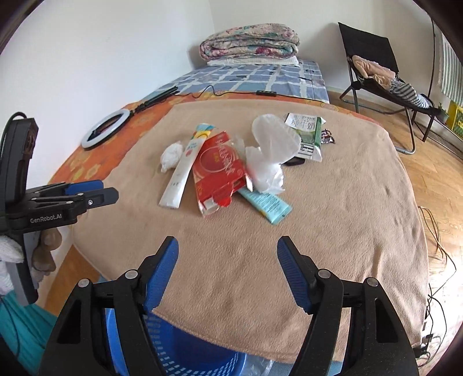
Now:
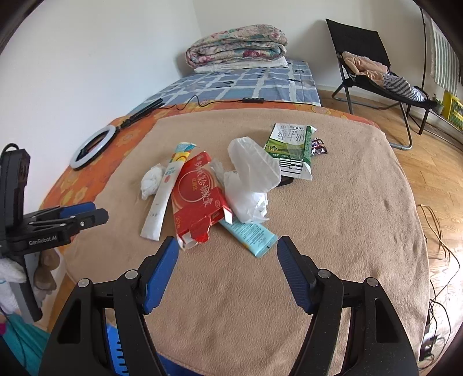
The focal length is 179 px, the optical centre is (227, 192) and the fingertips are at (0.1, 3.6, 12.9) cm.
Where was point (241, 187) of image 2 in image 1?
[262, 159]
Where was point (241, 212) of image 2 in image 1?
[261, 181]
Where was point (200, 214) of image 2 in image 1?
[222, 182]
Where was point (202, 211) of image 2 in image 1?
[225, 179]
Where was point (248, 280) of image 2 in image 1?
[265, 244]
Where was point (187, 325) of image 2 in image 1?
[204, 290]
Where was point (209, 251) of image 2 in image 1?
[228, 217]
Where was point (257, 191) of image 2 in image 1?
[278, 162]
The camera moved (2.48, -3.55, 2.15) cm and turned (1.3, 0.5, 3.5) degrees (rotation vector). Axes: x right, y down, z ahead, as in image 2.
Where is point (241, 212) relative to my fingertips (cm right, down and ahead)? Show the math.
Same point in image 1: (261, 181)
Lens distortion: small
Without the rotation = (261, 181) rotated by (-1.3, -0.5, -3.5) degrees = (259, 183)
Shift in y = 183 − 212 = -29 px
Pixels from centre = 183 − 192 = -9 px
Depth = (focal length × move down − pixels from centre × move ahead) ÷ shift = (179 × (-3.55) − (-9) × 2.15) ÷ (-29) = (-635.45 − (-19.35)) ÷ (-29) = -616.1 ÷ (-29) = 21.2 cm
Right of the camera = (x − centre x) × depth ÷ focal length = (241 − 227) × 21.2 ÷ 179 = 1.7 cm
Down from the camera = (y − centre y) × depth ÷ focal length = (212 − 192) × 21.2 ÷ 179 = 2.4 cm
Offset = (right, down, depth) − fingertips = (1.7, 2.4, 21.2) − (0.1, 3.6, 12.9) = (1.6, -1.2, 8.3) cm
Between the fingers? no
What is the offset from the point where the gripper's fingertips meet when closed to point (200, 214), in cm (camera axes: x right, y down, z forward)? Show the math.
Same point in image 1: (222, 182)
Lens distortion: small
Without the rotation = (222, 182) rotated by (-1.3, -0.5, -3.5) degrees = (220, 186)
Shift in y = 186 − 214 = -28 px
Pixels from centre = 186 − 192 = -6 px
Depth = (focal length × move down − pixels from centre × move ahead) ÷ shift = (179 × (-3.55) − (-6) × 2.15) ÷ (-28) = (-635.45 − (-12.9)) ÷ (-28) = -622.55 ÷ (-28) = 22.2 cm
Right of the camera ≈ -3.5 cm
Down from the camera ≈ 2.8 cm
Offset = (right, down, depth) − fingertips = (-3.5, 2.8, 22.2) − (0.1, 3.6, 12.9) = (-3.6, -0.8, 9.3) cm
Between the fingers? no
